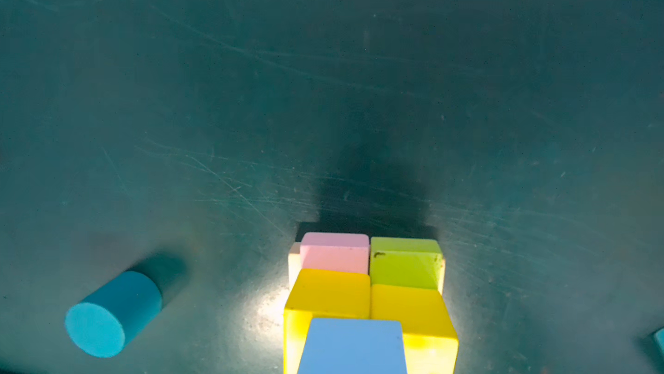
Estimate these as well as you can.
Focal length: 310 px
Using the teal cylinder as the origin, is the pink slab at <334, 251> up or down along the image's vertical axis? up
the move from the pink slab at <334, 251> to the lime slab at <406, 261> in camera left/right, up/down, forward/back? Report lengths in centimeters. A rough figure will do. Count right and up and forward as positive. [+3, +0, +0]
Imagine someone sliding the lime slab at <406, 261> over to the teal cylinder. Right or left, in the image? left
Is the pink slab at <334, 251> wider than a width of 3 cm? nope
